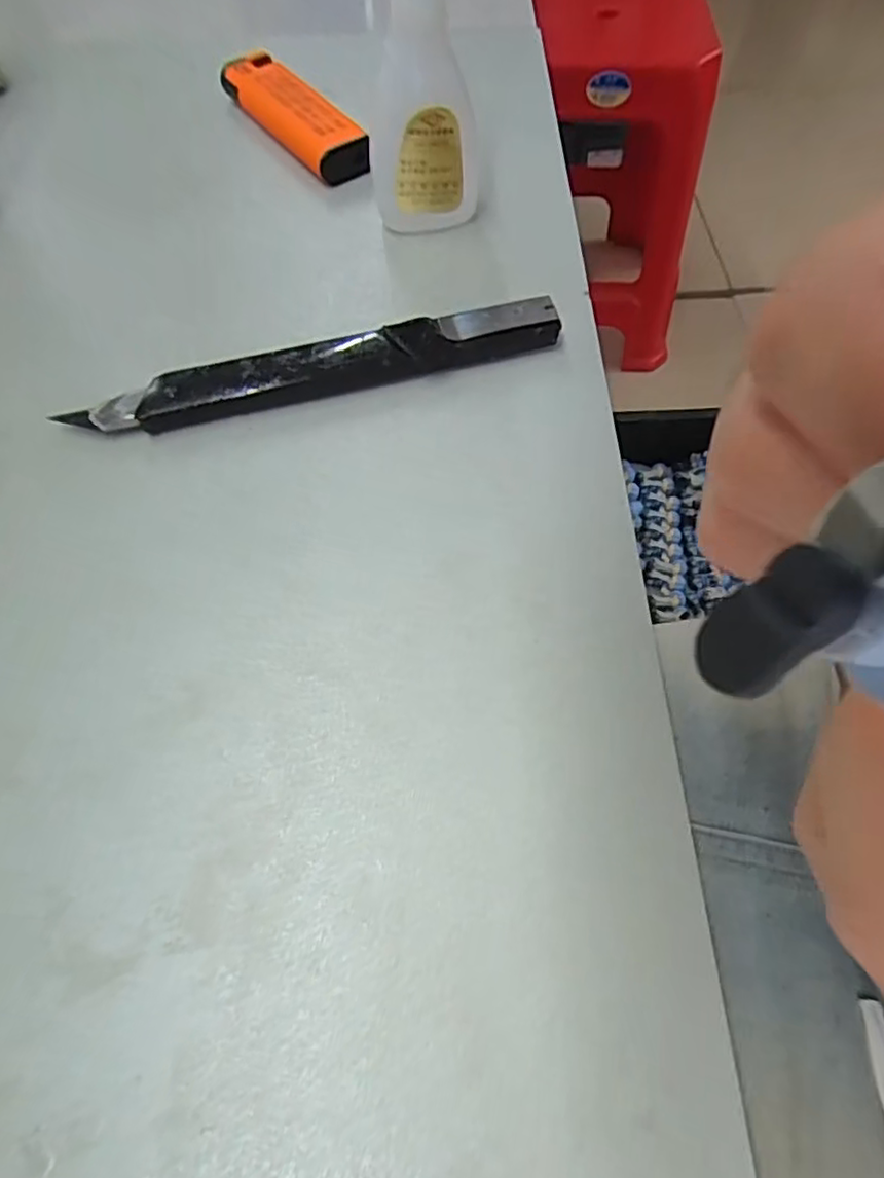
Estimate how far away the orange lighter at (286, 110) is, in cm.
24.6
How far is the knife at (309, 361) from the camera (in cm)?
18.5
